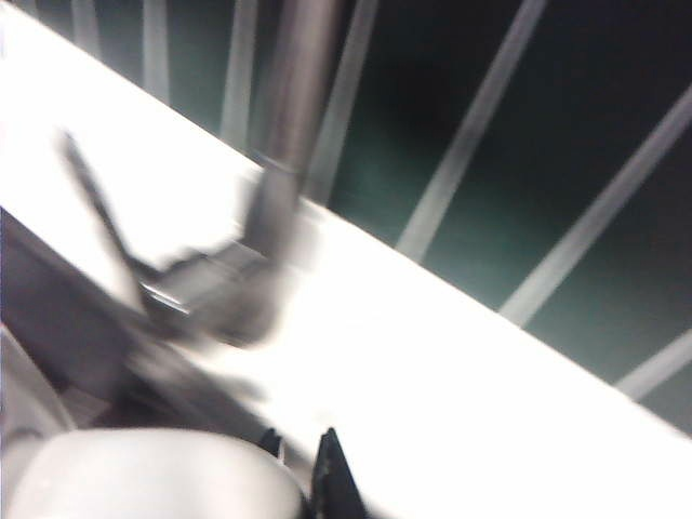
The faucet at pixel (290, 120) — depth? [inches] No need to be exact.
About 8 in from the camera.

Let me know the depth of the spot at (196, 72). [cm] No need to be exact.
35 cm or so.

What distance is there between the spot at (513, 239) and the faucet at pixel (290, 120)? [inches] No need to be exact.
Around 6 in, point to point.

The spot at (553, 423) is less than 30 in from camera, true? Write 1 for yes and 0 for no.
1

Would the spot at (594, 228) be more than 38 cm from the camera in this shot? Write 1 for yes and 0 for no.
0

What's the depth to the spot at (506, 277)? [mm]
The spot at (506, 277) sits about 291 mm away.

